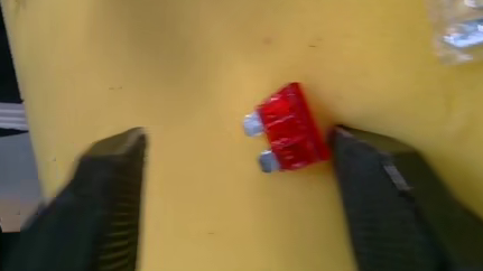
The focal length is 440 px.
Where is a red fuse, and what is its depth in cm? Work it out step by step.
Pixel: (282, 118)
Opposite edges: (268, 98), (300, 168)
Span in pixels = sqrt((300 - 268)^2 + (168 - 98)^2) = 77 px
True span ≈ 1.9 cm
Depth = focal length * true span / span in pixels = 440 * 1.9 / 77 = 10.9 cm
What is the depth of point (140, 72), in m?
0.156
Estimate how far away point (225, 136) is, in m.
0.121
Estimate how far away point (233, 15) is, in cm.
12.1
